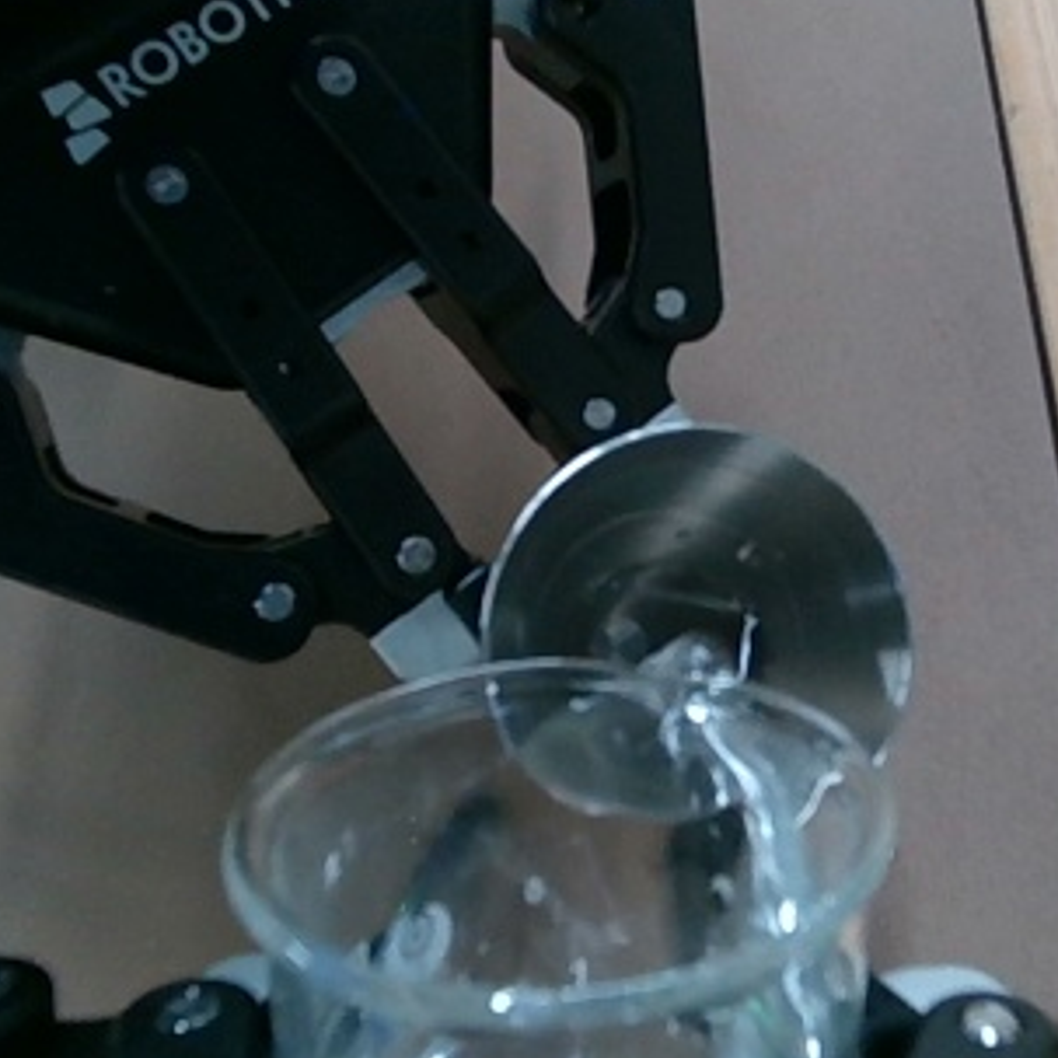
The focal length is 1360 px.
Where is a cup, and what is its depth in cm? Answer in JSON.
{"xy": [553, 895], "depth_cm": 13.9}
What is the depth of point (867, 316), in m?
0.304
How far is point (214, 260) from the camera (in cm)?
16.7
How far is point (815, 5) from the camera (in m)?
0.354
